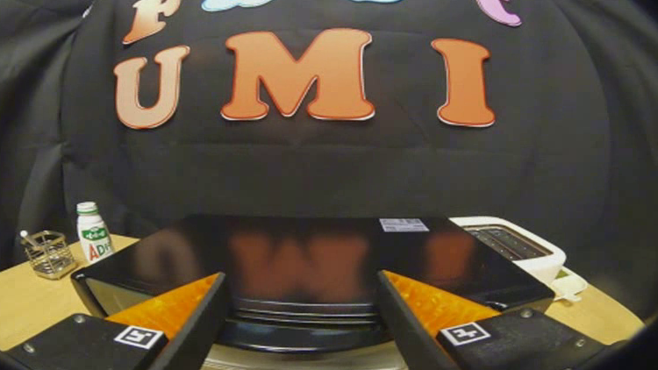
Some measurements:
Input: Tell me whether the surface at column 426, row 39 is closer to the camera than the surface at column 82, row 282.
Output: no
Input: Tell me whether the surface at column 276, row 302 is closer to the camera than the surface at column 539, row 179.
Output: yes
Input: the camera and the surface at column 352, row 128 less than 1 m apart?
Output: yes
